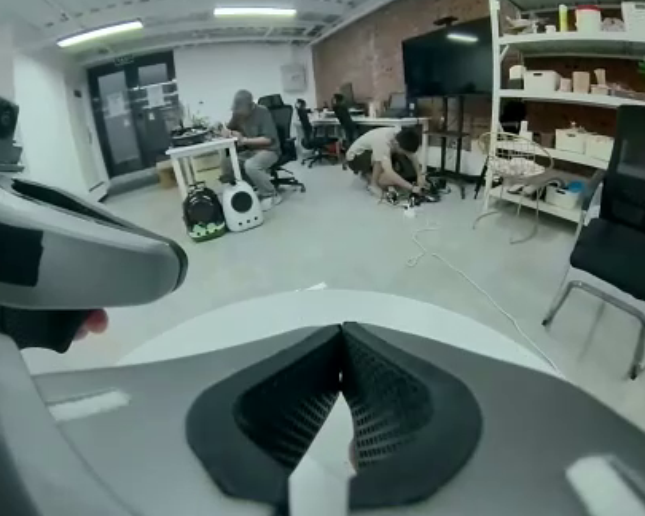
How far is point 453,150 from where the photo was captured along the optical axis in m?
2.603

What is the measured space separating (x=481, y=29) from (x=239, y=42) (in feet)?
15.580

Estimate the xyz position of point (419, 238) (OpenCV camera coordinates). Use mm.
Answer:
(764, -143, 1806)

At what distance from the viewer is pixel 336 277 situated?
1.571 m

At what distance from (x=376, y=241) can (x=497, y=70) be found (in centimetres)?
185.8

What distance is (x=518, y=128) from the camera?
67.12 inches

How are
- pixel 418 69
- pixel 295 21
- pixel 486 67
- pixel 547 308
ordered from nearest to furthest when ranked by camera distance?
1. pixel 547 308
2. pixel 486 67
3. pixel 418 69
4. pixel 295 21

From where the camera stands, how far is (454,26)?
150.0 centimetres

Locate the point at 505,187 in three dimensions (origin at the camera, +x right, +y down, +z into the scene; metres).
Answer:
(1.724, -0.613, 1.828)

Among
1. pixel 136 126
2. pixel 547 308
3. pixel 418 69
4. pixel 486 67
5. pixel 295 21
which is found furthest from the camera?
pixel 136 126

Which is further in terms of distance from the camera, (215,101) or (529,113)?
(215,101)

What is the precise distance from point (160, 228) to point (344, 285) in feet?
7.551

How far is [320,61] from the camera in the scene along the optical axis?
13.842 ft

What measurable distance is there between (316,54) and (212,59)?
7.582ft

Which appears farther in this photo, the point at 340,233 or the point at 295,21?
the point at 295,21

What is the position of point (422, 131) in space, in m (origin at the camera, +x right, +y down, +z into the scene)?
(1.277, -1.596, 2.630)

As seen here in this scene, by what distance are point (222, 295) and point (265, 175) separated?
4.801 feet

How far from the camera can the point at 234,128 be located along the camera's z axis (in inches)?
94.76

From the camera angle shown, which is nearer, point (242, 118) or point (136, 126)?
point (242, 118)

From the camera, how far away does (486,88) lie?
1.629 m

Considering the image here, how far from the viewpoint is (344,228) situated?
6.806 ft

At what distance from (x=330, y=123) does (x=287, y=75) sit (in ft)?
6.026

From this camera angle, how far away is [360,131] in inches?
130.94
